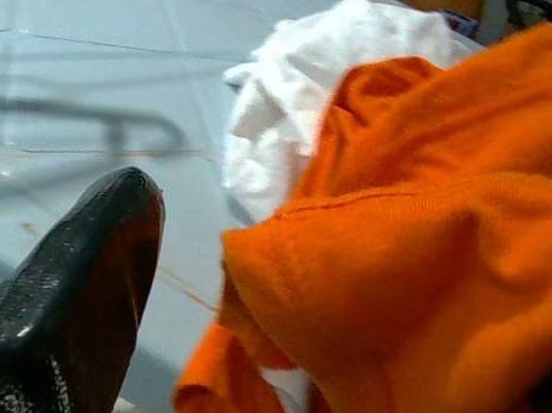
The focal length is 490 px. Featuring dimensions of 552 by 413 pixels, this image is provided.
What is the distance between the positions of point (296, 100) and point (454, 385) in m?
0.22

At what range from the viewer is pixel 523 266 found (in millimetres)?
69

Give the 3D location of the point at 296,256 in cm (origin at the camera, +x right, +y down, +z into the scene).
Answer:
(0.3, 0.8, 8.0)

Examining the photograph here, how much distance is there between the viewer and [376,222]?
78 mm

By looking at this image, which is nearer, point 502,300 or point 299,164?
point 502,300

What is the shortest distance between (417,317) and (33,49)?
0.870 feet

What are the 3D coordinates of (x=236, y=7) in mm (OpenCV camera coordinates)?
(-36, -183, 452)

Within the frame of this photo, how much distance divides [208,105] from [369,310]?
24.5 centimetres

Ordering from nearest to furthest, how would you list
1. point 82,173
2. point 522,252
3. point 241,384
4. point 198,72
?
1. point 522,252
2. point 241,384
3. point 82,173
4. point 198,72

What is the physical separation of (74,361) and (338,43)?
0.28 m

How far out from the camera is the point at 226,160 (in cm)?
25.6

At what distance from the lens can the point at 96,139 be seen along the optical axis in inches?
9.26

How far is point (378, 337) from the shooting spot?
0.08 m

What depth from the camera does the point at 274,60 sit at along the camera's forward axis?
0.30m

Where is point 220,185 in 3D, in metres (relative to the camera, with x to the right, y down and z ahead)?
(-0.028, -0.011, 0.248)

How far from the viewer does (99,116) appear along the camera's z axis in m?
0.25

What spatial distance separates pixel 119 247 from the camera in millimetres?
77

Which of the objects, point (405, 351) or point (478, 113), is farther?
point (478, 113)

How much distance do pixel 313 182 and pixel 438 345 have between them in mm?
111

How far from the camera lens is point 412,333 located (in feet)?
0.26

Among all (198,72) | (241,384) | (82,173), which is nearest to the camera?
(241,384)
